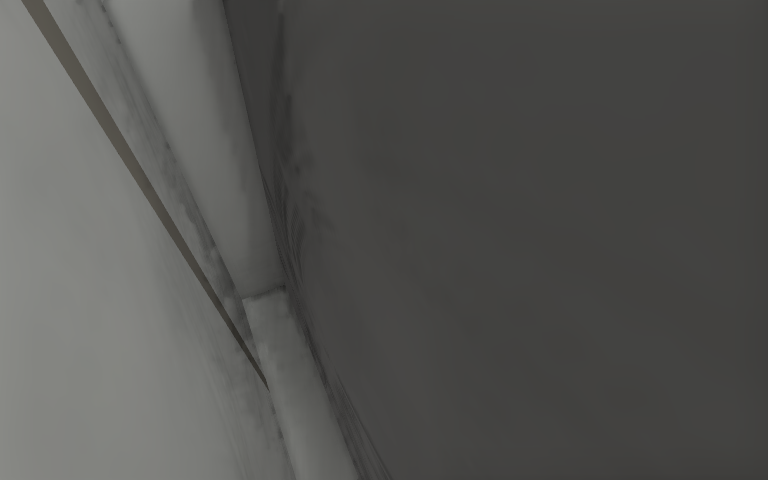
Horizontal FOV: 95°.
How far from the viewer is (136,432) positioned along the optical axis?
178 millimetres

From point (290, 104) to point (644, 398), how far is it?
1.178 feet

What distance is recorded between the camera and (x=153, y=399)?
0.696 feet

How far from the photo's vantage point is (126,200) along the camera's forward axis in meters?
0.294

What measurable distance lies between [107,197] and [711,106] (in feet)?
1.038

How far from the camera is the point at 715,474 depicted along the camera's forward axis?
84 mm

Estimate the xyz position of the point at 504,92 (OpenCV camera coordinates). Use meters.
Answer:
(0.036, -0.044, 0.106)

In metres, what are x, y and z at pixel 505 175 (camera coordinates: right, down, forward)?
(0.040, -0.021, 0.116)

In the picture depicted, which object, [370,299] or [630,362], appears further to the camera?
[370,299]

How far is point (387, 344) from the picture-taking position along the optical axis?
1.010ft

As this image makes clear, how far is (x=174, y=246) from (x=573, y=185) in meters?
0.447

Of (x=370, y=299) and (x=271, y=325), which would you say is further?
(x=271, y=325)

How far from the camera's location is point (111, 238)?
0.763 feet

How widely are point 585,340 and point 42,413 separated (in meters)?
0.177

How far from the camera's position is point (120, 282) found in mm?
223

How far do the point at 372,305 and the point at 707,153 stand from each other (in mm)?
267

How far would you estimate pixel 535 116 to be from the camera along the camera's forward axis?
99 mm

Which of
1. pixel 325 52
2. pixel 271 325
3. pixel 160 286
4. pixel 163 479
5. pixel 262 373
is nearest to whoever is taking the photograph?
pixel 163 479

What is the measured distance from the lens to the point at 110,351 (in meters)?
0.179

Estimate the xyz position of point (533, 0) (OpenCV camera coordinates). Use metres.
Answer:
(0.037, -0.060, 0.089)

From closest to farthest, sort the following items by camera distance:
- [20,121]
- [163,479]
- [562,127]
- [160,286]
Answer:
[562,127]
[20,121]
[163,479]
[160,286]

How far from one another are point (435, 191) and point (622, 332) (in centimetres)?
8.9

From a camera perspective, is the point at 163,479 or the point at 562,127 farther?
the point at 163,479
